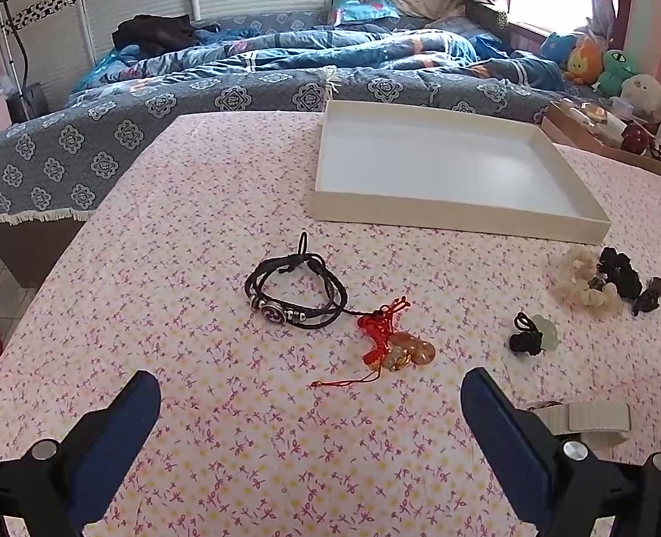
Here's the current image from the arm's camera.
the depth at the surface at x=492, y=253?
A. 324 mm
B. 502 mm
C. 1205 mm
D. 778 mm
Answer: A.
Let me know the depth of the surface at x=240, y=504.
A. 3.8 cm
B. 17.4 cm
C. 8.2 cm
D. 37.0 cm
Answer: B.
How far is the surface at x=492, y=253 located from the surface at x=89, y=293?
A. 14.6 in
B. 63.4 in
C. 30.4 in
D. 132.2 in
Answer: A.
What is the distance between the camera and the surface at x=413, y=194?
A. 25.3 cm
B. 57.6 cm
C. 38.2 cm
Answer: C.
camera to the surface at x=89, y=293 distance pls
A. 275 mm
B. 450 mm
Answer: A.
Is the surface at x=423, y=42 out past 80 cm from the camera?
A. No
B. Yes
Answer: B.
